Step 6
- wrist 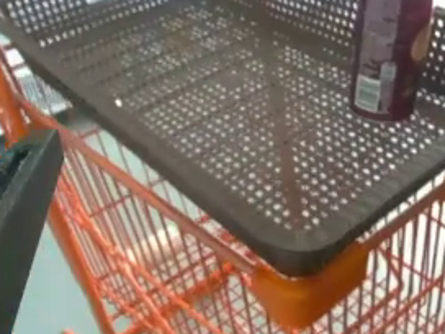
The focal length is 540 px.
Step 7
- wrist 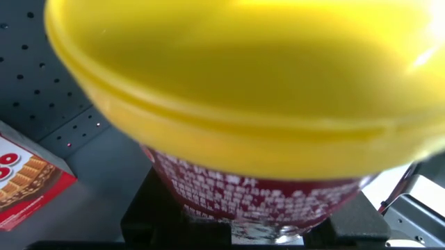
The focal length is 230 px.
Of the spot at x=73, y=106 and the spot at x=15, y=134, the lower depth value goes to the spot at x=15, y=134.
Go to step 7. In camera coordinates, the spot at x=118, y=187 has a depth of 0.334 meters.
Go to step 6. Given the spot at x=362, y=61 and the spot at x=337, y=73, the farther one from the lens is the spot at x=337, y=73.
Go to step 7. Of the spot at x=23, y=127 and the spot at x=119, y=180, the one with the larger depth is the spot at x=119, y=180.
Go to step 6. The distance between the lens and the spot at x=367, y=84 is 0.500 meters.
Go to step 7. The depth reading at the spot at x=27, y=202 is 0.293 meters.
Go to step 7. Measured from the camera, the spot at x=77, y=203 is 0.320 meters away.
